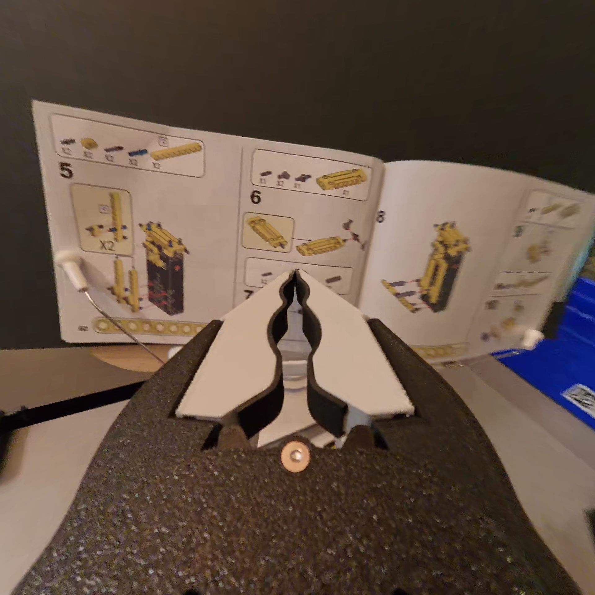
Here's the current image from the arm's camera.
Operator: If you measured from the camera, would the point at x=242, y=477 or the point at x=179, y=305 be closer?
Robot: the point at x=242, y=477
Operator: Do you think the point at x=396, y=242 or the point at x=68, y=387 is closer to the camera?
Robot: the point at x=396, y=242
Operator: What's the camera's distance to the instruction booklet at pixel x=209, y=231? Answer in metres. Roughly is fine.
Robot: 0.14 m
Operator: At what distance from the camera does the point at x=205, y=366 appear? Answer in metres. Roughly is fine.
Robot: 0.08 m
